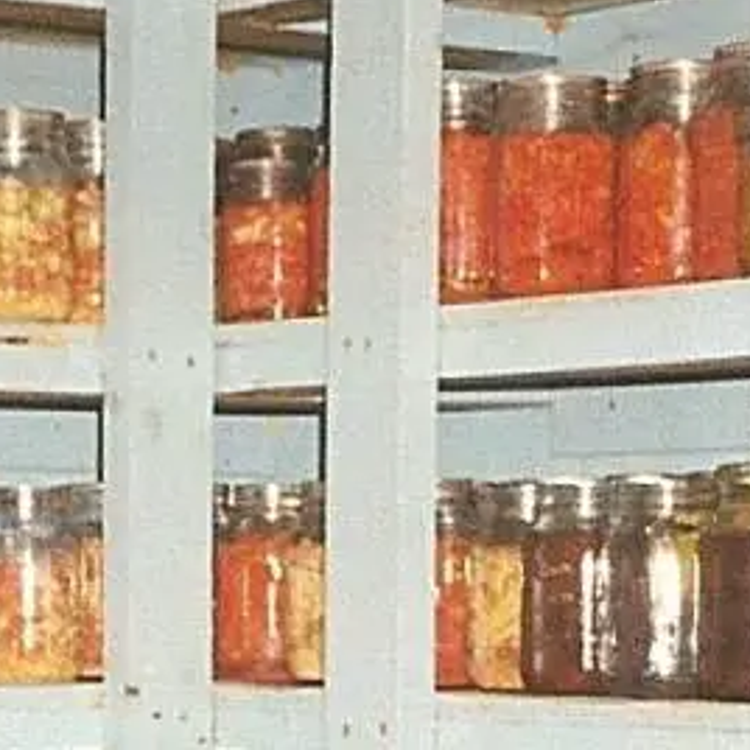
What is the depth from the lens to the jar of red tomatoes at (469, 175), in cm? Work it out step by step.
Edge pixels: (468, 73), (465, 301)
Actual span parallel to the image plane ≈ 18.3 cm
Span in pixels = sqrt((468 - 465)^2 + (301 - 73)^2) = 228 px
Focal length ≈ 5180 px
Depth = focal length * actual span / span in pixels = 5180 * 18.3 / 228 = 415.8 cm
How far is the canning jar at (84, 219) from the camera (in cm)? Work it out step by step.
Edge pixels: (84, 117), (84, 322)
Actual span parallel to the image plane ≈ 17.3 cm
Span in pixels = 322 - 117 = 205 px
Depth = focal length * actual span / span in pixels = 5180 * 17.3 / 205 = 437.1 cm
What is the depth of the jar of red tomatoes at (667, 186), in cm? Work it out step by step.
Edge pixels: (666, 58), (648, 286)
Actual span parallel to the image plane ≈ 17.8 cm
Span in pixels = sqrt((666 - 648)^2 + (286 - 58)^2) = 229 px
Depth = focal length * actual span / span in pixels = 5180 * 17.8 / 229 = 402.6 cm
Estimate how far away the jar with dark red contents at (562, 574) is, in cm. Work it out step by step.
Edge pixels: (559, 481), (562, 695)
Actual span parallel to the image plane ≈ 16.7 cm
Span in pixels = sqrt((562 - 559)^2 + (695 - 481)^2) = 214 px
Depth = focal length * actual span / span in pixels = 5180 * 16.7 / 214 = 404.2 cm
